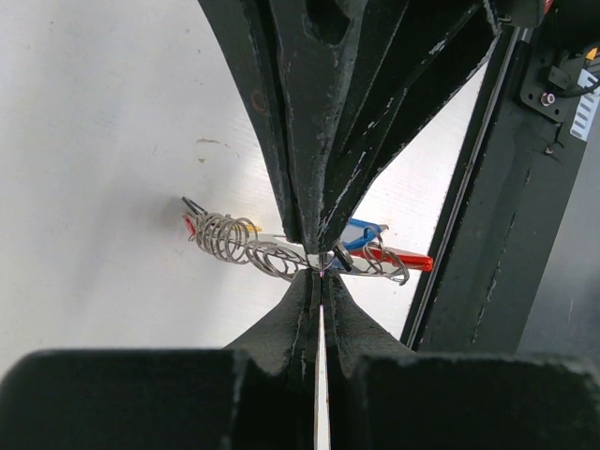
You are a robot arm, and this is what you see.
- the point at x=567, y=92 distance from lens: 16.7in
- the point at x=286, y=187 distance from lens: 4.3in
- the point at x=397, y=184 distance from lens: 15.3in
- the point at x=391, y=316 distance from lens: 15.9in
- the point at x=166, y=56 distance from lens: 12.8in
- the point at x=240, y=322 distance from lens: 14.2in
